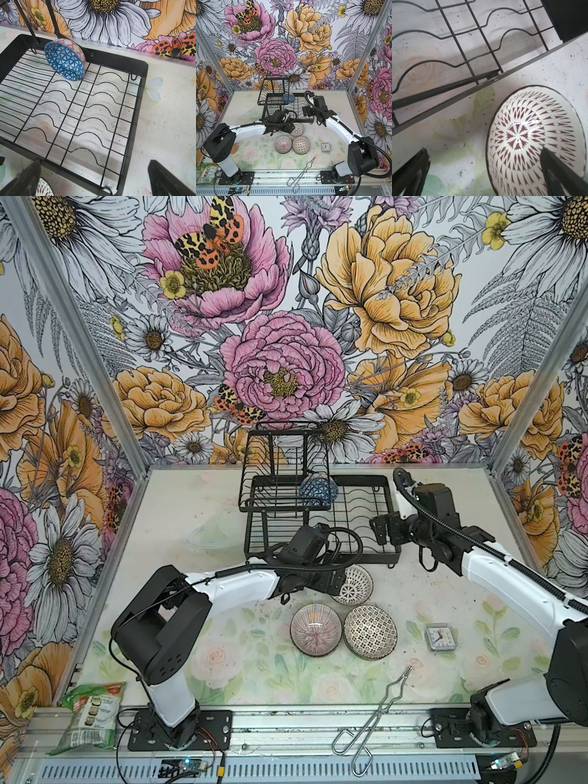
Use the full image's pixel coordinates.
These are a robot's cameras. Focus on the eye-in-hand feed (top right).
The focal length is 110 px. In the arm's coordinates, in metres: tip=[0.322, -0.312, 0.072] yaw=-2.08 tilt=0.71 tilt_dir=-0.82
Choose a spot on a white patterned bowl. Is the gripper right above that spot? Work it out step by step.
White patterned bowl: at (528, 133)
Spot straight below the gripper: (472, 141)
Gap right in the picture ≈ 0.077 m
Gap up in the picture ≈ 0.009 m
Picture right, in the arm's axes = (cos(yaw), sin(yaw)) = (cos(-2.08), sin(-2.08)) = (-0.487, -0.873)
Picture up, in the arm's axes = (-sin(yaw), cos(yaw)) = (0.873, -0.487)
Move = gap right × picture right + gap up × picture up = 0.077 × (-0.487, -0.873) + 0.009 × (0.873, -0.487) = (-0.030, -0.072) m
New position = tip + move = (0.322, -0.312) + (-0.030, -0.072) = (0.292, -0.384) m
Length of the move = √((-0.030)² + (-0.072)²) = 0.078 m
Lined up (within 0.02 m)? 0.078 ≥ 0.02, so no
